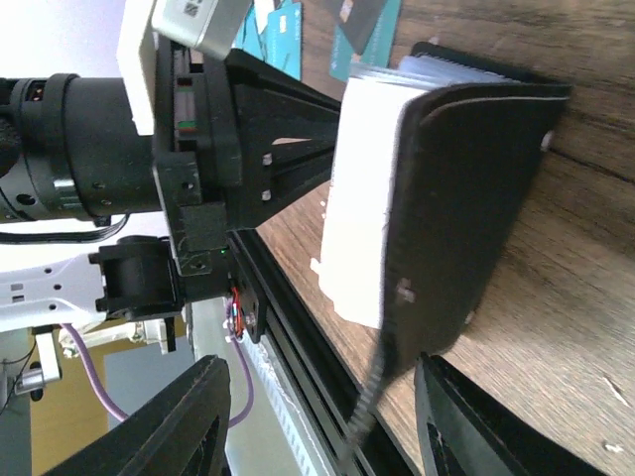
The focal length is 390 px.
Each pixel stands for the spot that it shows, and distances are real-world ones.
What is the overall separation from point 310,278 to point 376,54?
165 mm

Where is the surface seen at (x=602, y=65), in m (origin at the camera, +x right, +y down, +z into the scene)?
(0.080, -0.048, 0.107)

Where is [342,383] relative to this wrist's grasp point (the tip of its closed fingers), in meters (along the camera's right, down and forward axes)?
(0.019, 0.073, 0.190)

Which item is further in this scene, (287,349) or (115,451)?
(287,349)

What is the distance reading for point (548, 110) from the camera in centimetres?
11.2

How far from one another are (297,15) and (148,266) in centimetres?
27.8

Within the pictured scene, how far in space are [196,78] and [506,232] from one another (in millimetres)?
128

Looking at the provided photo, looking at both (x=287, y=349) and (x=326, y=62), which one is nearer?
(x=326, y=62)

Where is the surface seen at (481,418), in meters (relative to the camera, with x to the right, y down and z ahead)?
(0.027, 0.030, 0.063)

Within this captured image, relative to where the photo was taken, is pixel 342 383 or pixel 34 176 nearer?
pixel 34 176

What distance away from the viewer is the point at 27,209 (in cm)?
14.7

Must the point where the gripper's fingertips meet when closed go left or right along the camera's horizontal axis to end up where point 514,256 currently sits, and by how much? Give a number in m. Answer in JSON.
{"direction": "right", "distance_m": 0.070}

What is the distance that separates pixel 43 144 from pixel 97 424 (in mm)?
3958

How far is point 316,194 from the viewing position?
0.884 ft

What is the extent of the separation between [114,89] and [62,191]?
0.043 metres

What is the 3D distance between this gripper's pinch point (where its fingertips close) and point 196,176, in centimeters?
7.3

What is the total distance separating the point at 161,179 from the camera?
4.76 inches

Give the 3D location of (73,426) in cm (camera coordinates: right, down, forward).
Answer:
(-201.0, 157.3, 318.5)

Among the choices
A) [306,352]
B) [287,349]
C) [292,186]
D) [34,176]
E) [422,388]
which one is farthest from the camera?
[287,349]

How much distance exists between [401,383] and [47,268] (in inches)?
13.23

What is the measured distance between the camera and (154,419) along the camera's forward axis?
0.062 m

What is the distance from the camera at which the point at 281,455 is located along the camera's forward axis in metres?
0.420

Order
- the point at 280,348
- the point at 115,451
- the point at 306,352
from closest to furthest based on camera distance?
the point at 115,451, the point at 306,352, the point at 280,348

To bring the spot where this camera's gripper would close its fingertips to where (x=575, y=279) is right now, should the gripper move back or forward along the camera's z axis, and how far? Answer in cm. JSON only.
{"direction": "forward", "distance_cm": 2.5}

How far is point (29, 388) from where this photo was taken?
2.579 ft

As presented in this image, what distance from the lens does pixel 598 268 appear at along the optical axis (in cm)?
11.4

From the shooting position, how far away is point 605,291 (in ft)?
0.372
